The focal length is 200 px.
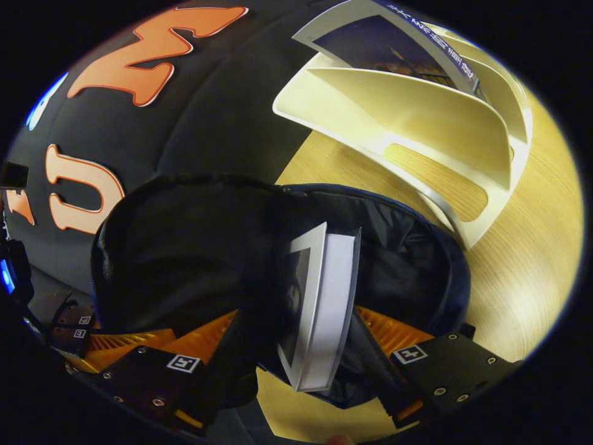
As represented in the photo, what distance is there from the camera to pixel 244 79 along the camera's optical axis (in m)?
0.297

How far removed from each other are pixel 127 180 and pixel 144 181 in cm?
4.6

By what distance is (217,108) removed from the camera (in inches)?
12.65

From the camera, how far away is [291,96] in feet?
0.646

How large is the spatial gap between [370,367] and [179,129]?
1.565 ft

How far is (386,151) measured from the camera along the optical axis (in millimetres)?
267

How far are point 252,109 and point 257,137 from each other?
0.078 metres

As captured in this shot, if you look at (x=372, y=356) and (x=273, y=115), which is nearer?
(x=372, y=356)

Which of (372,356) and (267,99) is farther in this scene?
(267,99)

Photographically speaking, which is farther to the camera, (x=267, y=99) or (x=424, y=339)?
(x=267, y=99)

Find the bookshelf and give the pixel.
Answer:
(433, 123)

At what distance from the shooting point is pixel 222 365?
71 millimetres

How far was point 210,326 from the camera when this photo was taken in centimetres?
10.5

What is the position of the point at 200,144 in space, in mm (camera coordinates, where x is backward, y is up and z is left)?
(-360, 193, 203)

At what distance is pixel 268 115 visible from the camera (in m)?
0.378

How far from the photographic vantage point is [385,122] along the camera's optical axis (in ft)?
0.801

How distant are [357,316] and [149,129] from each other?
0.475 m

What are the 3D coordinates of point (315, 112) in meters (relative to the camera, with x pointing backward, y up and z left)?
(-0.219, 0.162, -0.026)
